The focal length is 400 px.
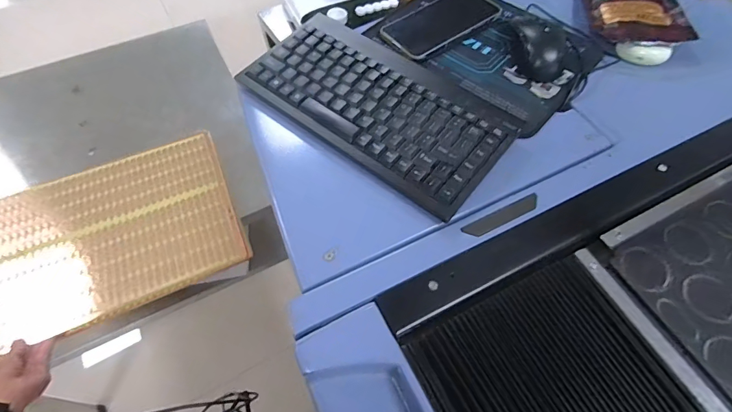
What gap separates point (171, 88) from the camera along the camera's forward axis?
88.1 cm

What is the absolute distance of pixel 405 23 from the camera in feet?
1.731

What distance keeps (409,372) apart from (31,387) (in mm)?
495

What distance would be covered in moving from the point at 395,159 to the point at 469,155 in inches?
2.89

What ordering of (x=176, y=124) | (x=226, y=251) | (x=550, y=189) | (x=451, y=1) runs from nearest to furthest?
(x=550, y=189) → (x=451, y=1) → (x=226, y=251) → (x=176, y=124)

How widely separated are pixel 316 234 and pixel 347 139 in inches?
4.09

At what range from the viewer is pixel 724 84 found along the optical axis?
48.0 centimetres

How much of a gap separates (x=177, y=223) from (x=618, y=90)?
67.3 cm

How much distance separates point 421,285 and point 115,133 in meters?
0.774

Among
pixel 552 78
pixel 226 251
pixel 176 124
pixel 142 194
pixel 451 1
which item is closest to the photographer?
pixel 552 78

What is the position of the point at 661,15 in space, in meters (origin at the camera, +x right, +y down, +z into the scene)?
(0.397, -0.255, 0.533)

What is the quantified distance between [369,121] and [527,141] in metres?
0.172

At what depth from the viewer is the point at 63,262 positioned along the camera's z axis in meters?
0.647

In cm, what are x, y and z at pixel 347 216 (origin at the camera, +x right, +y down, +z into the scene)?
(-1.7, 1.0, 37.9)

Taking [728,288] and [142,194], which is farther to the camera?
[142,194]

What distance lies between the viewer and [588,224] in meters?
0.380

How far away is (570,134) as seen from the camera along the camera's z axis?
1.429ft

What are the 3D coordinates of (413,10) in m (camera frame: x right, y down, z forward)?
(0.066, -0.267, 0.544)

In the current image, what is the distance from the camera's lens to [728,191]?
15.56 inches

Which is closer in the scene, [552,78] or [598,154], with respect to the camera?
[598,154]

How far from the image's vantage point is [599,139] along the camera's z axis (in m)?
0.431

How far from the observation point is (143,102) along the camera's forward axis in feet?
2.816

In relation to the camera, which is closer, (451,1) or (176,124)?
(451,1)
